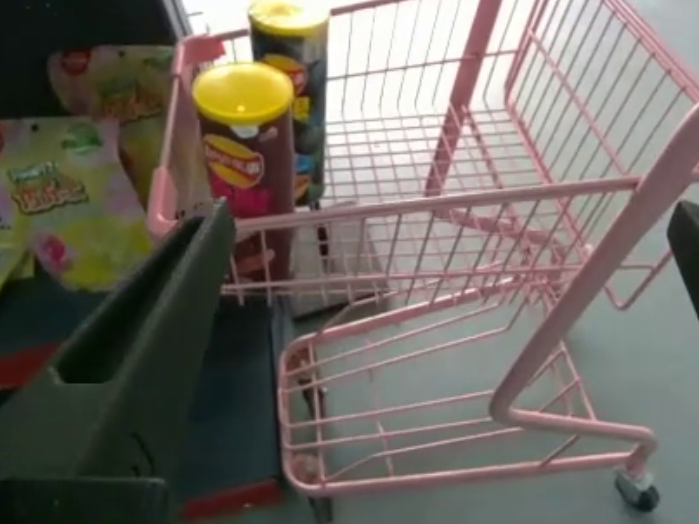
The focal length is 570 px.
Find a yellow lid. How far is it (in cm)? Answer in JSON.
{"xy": [240, 91], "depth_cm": 38.9}
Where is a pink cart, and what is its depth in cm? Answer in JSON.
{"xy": [479, 49], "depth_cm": 74.3}
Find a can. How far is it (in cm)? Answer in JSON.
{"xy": [290, 26], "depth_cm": 46.8}
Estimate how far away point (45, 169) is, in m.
0.570
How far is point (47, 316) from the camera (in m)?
0.644
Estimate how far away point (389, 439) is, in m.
1.031
